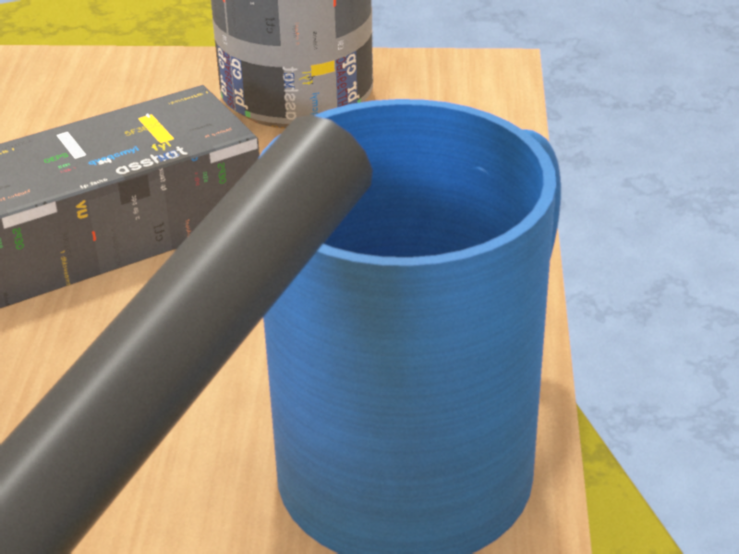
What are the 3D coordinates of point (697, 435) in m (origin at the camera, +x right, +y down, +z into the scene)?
(0.361, 0.174, 1.477)

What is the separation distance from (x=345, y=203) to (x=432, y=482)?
0.103 metres

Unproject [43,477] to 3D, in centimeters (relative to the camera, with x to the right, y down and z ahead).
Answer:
(-5.5, 3.4, 22.5)

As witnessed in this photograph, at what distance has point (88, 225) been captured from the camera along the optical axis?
18.30 inches

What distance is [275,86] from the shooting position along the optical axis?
53.9 cm

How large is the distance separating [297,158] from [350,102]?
0.939ft

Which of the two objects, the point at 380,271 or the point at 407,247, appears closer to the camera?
the point at 380,271

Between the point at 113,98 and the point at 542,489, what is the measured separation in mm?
284

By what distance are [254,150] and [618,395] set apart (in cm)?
111.0

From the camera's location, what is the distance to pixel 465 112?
362 mm

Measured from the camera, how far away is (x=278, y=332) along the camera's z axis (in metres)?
0.342

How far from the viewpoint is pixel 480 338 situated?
32.6 cm

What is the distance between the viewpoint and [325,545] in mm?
376

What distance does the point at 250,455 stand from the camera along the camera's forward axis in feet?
1.331

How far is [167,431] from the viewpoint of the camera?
24.6cm

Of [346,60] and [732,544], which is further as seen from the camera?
[732,544]

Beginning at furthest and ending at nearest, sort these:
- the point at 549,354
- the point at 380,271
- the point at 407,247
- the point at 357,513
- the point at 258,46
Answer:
the point at 258,46 → the point at 549,354 → the point at 407,247 → the point at 357,513 → the point at 380,271
